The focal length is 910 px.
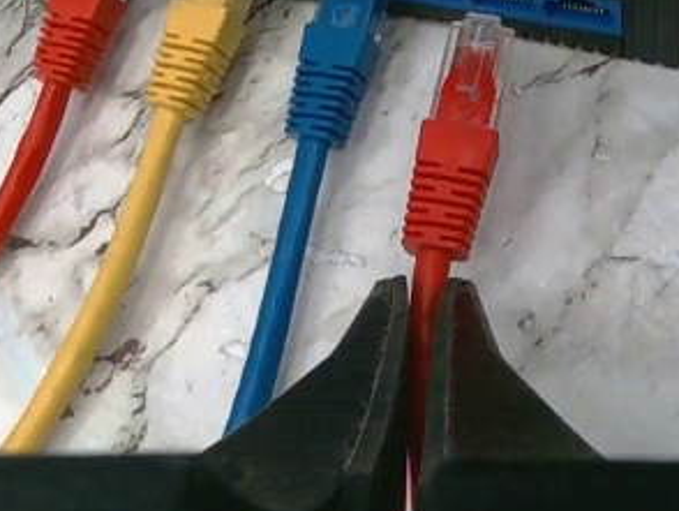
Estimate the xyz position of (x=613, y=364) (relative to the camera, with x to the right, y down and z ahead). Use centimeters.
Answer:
(4.7, 1.9, 15.4)

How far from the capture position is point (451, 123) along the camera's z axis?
0.146 m

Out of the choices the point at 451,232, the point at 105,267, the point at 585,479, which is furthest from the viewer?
the point at 105,267

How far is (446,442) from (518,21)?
108 millimetres

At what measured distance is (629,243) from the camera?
0.158 meters

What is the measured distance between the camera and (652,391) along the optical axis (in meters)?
0.151

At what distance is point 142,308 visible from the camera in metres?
0.185

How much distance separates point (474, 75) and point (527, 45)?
31mm

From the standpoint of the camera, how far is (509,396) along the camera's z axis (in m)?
0.095

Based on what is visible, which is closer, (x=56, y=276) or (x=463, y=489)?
(x=463, y=489)

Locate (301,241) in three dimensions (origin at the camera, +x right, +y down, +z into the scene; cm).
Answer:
(-0.6, -0.3, 16.7)

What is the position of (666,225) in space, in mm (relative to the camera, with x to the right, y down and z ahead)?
(59, -5, 157)

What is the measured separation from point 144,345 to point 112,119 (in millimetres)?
51

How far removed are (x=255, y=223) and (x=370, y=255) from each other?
0.082 feet

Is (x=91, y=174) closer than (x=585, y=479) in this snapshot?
No

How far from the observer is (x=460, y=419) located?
8.8 centimetres

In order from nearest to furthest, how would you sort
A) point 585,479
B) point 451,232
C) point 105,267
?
point 585,479 < point 451,232 < point 105,267

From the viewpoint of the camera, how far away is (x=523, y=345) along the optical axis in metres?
0.160

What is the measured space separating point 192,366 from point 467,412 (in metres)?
0.096

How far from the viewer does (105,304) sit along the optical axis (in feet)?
0.581

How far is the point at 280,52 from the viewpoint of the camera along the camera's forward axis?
19.2 centimetres
